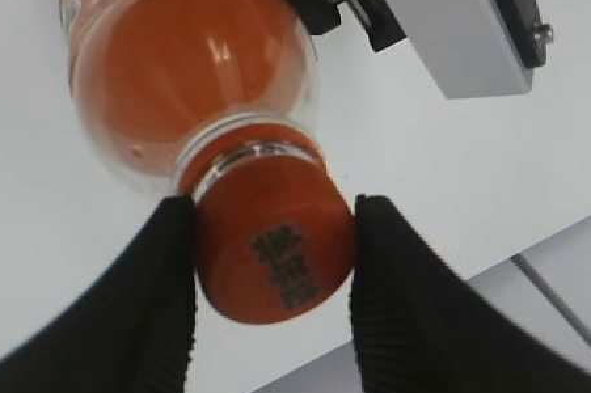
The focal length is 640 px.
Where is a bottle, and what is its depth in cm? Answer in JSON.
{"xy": [191, 68], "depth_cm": 13.8}
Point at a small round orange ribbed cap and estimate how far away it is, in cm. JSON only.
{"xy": [275, 241], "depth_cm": 10.5}
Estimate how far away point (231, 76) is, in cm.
14.0
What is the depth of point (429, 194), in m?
0.468
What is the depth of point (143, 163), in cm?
14.5
